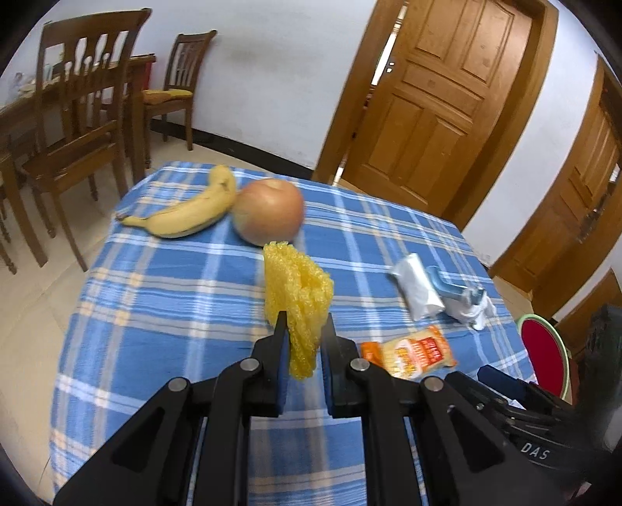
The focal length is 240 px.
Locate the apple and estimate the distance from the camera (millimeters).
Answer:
[268,212], 200 millimeters

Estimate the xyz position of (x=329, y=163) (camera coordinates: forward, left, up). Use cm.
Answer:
(134.4, -12.9, 55.9)

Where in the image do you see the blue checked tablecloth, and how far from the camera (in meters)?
(163, 304), 0.161 meters

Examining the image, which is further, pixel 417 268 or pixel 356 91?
pixel 356 91

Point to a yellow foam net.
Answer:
(297, 288)

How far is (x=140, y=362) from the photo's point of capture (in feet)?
0.407

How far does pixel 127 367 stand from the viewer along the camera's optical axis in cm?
11.7

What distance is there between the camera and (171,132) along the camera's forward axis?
153.5 cm

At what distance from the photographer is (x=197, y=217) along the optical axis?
0.205 meters

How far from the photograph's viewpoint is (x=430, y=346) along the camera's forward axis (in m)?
0.182

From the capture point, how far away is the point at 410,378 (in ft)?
0.516

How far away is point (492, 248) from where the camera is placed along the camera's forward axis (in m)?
1.197

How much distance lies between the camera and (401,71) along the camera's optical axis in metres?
1.081

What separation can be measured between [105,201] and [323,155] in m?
1.289

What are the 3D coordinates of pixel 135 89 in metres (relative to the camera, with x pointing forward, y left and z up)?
(0.646, 0.768, 0.745)

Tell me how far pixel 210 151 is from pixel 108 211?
2.952 feet

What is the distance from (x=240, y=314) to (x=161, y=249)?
102 mm

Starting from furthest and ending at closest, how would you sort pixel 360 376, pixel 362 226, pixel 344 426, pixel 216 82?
pixel 216 82, pixel 362 226, pixel 344 426, pixel 360 376

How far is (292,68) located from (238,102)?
0.433 meters

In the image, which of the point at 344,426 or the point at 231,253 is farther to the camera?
the point at 231,253
